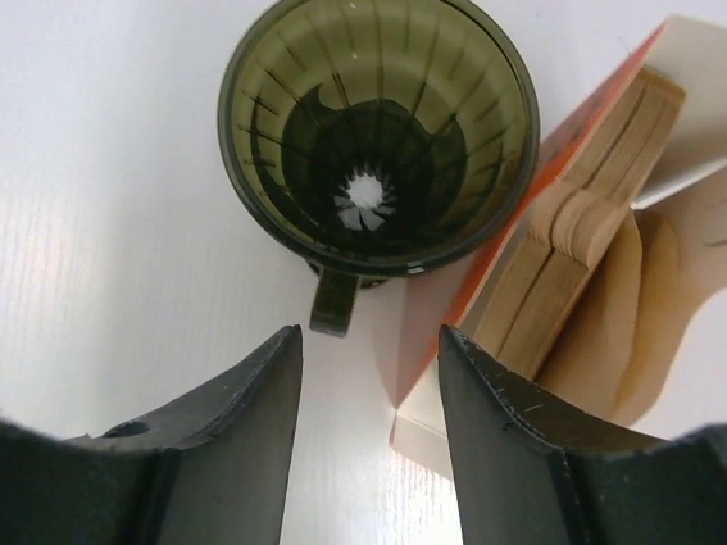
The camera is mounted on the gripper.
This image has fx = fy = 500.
whether the point at 218,289 is farther from the viewer than the point at 196,472
A. No B. Yes
B. Yes
Which is nearer to the camera, would you say: the point at 185,299 or the point at 227,434?
A. the point at 185,299 B. the point at 227,434
B. the point at 227,434
What is the range offset of the point at 17,151 behind the point at 625,175?
A. 9.8 cm B. 21.0 cm C. 45.2 cm D. 97.0 cm
A. 9.8 cm
Given 20 cm, is the point at 241,402 nearer the camera than that?
A. No B. Yes
B. Yes
Estimate how far the point at 218,289 lies from the point at 241,402 in the physical scene.
A. 15.2 cm B. 7.2 cm
A. 15.2 cm
